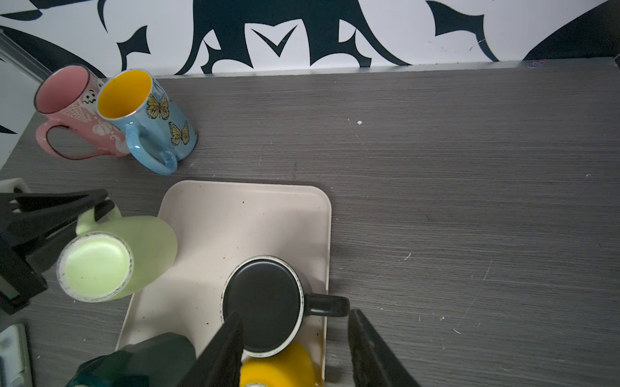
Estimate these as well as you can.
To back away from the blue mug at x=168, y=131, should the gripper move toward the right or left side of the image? Right
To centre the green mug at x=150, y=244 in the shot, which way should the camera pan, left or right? Left
